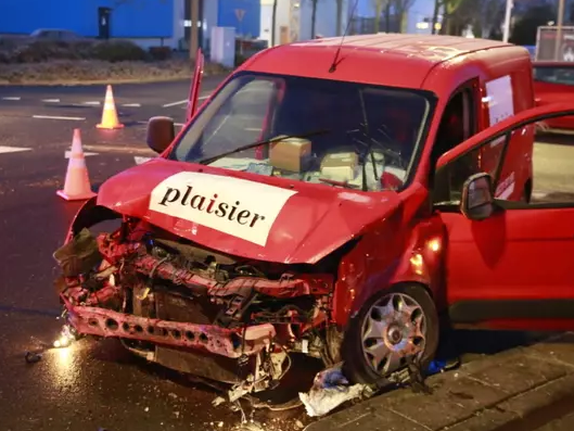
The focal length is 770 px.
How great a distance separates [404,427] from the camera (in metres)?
3.97

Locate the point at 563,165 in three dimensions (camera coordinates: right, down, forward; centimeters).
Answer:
(473, -85, 1316)

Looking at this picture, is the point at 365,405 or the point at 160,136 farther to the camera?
the point at 160,136

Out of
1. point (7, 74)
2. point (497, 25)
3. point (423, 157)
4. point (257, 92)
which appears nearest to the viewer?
point (423, 157)

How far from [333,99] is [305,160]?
532 mm

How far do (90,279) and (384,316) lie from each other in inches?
69.9

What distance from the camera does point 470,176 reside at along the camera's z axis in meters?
4.78

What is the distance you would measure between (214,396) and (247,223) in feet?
3.70

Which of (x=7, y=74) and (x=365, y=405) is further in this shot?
(x=7, y=74)

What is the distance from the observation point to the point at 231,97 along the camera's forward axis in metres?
5.59

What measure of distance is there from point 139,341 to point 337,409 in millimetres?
1249

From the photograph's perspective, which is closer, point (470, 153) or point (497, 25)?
point (470, 153)

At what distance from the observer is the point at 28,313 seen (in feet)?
19.1

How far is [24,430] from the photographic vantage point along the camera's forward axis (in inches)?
163

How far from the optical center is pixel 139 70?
32.0 metres

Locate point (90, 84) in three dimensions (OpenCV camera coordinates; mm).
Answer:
(-7011, -4686, 27866)

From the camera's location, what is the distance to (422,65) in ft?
16.9

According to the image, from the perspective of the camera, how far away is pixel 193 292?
4277 millimetres

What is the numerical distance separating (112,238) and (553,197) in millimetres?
7343

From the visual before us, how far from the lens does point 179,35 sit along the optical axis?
5592cm

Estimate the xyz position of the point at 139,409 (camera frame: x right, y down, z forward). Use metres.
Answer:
(-0.84, 1.10, 4.40)

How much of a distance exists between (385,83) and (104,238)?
2067mm

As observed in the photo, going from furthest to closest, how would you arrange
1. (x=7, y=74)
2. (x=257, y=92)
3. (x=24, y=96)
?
(x=7, y=74), (x=24, y=96), (x=257, y=92)
